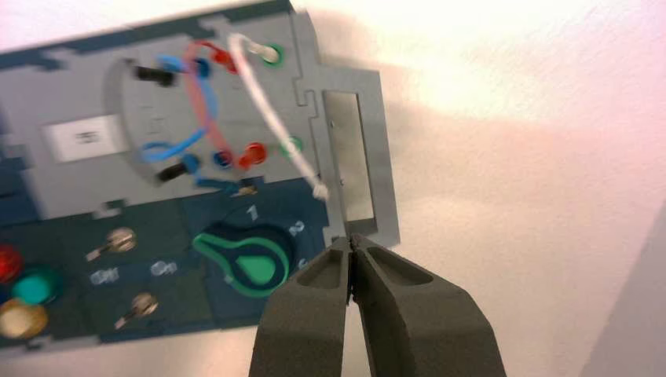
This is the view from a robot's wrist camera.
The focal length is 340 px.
Prompt: Locate the green knob with one point.
Response: column 247, row 263

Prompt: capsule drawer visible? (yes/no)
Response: No.

Prompt: Between the point at column 287, row 129 and the grey handle near column 354, row 153, what's the distance?
Response: 9.2cm.

